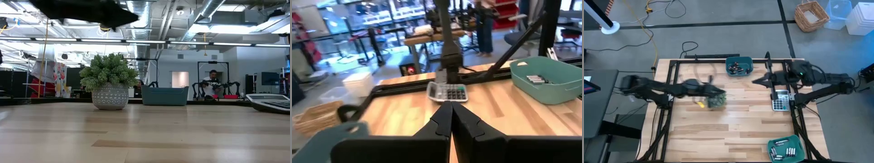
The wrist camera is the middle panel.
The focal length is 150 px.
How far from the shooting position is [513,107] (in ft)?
1.49

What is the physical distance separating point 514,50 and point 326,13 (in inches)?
194.03

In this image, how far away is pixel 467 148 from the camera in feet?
0.22

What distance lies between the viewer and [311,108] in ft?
6.46

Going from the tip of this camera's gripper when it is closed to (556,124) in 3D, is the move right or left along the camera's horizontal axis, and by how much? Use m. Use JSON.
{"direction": "right", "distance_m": 0.292}

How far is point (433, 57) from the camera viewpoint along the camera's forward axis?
299.8 centimetres

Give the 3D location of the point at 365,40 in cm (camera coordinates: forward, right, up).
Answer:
(424.1, -213.1, 123.4)

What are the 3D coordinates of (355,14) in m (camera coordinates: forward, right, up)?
(3.884, -2.214, 1.837)

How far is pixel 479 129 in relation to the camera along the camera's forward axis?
0.06 metres

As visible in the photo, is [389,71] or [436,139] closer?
[436,139]

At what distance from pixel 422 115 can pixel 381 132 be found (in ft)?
0.45

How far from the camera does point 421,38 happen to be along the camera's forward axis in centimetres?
190.3

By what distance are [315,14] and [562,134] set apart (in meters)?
5.21

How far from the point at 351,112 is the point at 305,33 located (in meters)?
4.59

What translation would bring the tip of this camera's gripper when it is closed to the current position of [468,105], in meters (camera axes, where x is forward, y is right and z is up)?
(0.393, 0.093, -0.058)

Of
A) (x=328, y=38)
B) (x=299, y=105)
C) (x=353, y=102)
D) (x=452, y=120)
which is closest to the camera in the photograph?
(x=452, y=120)

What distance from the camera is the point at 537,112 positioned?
1.378 feet

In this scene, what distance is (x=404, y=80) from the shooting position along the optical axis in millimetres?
772

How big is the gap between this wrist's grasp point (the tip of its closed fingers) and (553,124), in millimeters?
400

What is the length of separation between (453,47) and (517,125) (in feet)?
1.16

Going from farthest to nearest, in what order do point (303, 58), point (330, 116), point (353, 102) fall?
point (303, 58) → point (353, 102) → point (330, 116)

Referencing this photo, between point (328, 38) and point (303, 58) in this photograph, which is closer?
point (303, 58)

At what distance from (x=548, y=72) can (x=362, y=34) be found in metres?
4.46

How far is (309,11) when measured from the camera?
145.48 inches

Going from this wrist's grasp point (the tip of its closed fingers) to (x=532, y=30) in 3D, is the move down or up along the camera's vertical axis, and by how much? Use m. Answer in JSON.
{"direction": "up", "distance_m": 0.207}

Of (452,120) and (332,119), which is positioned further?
(332,119)

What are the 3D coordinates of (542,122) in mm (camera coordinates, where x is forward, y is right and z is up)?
(384, 275, -106)
